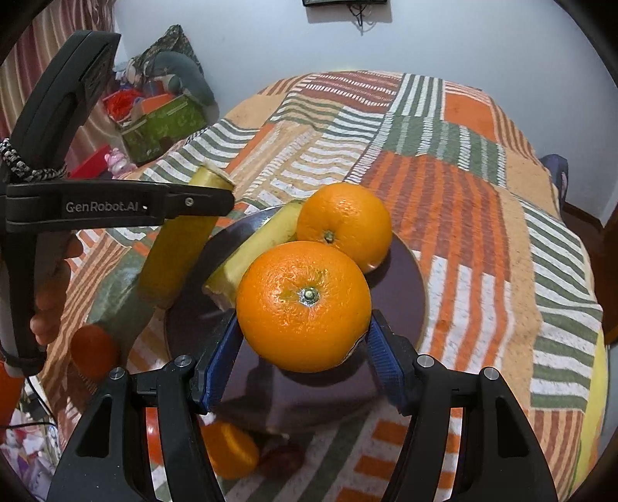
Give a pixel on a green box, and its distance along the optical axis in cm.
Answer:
166,128, 111.6 centimeters
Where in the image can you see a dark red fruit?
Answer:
281,459
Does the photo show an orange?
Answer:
yes
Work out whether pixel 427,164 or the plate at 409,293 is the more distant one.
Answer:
pixel 427,164
